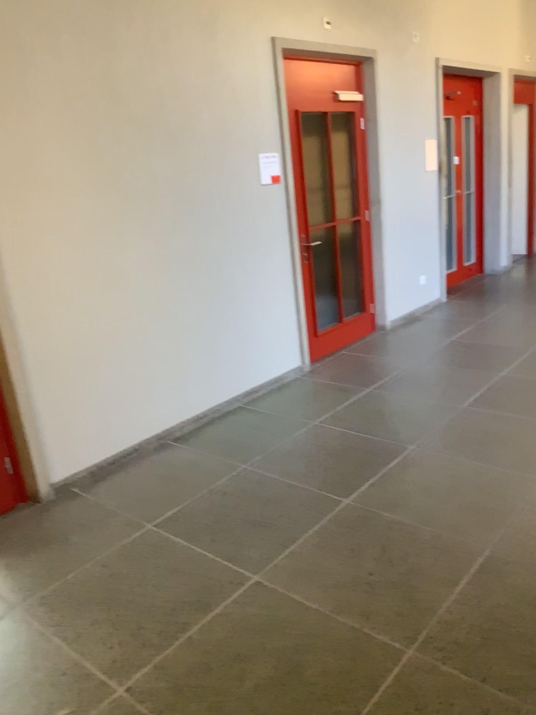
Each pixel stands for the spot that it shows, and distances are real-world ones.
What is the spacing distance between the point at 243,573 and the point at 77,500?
1.18 meters

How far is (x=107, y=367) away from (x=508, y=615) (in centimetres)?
239

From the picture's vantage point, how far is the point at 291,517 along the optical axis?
9.28ft

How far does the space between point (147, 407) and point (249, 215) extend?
154 centimetres

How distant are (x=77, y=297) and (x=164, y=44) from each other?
5.21ft

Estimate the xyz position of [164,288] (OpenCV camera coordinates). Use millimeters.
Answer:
(-646, -427, 3708)

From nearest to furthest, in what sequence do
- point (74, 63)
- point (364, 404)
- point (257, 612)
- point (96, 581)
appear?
point (257, 612)
point (96, 581)
point (74, 63)
point (364, 404)

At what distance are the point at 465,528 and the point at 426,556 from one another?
0.27 m

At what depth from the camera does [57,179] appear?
307 centimetres

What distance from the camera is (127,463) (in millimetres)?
3571

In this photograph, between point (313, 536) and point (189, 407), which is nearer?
point (313, 536)

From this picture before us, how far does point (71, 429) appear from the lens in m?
3.34

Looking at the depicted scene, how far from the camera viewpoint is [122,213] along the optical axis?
340 centimetres

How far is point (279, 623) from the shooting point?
85.4 inches

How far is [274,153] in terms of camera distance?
14.2ft

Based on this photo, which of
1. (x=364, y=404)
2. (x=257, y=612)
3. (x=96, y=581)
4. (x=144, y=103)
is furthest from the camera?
(x=364, y=404)

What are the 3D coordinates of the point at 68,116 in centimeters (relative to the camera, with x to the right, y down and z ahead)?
(-104, -125, 308)

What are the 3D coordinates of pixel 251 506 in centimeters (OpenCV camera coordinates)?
(-8, 74, 297)

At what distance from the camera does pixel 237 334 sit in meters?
4.25

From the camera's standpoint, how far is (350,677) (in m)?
1.91

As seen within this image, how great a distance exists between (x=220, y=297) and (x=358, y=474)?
1.61m

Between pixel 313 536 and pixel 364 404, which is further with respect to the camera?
pixel 364 404

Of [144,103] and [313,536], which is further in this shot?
[144,103]
